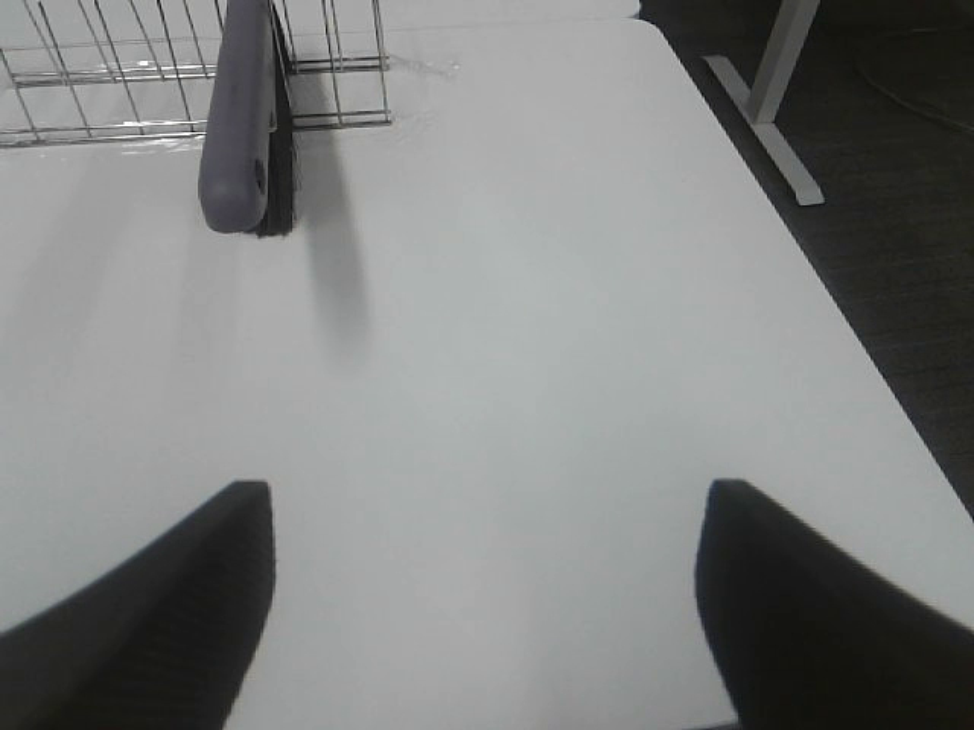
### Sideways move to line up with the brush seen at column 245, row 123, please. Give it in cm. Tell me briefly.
10.9 centimeters to the left, approximately.

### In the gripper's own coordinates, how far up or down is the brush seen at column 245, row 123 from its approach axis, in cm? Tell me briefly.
Looks like 3.8 centimeters up.

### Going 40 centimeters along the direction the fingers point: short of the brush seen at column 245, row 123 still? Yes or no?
no

